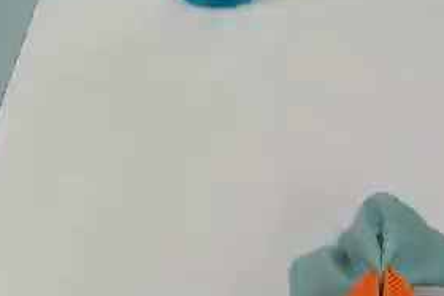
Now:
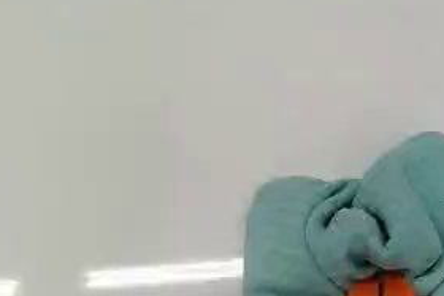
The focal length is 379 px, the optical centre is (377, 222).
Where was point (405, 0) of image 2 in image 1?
[380, 112]
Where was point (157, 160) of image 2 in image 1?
[227, 207]
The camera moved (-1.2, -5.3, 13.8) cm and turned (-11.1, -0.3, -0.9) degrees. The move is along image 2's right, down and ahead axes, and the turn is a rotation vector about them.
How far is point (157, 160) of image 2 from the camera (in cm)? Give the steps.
Same point in image 1: (227, 207)
Lens distortion: small
With the camera's turn undone = (227, 207) rotated by (11.1, 0.3, 0.9) degrees = (226, 130)
Shift in x = 226 − 157 = 69 px
Pixels from centre = 226 − 377 = -151 px
Depth = (focal length × move right − pixels from centre × move ahead) ÷ shift = (379 × (-1.2) − (-151) × 13.8) ÷ 69 = (-454.8 − (-2083.8)) ÷ 69 = 1629 ÷ 69 = 23.6 cm
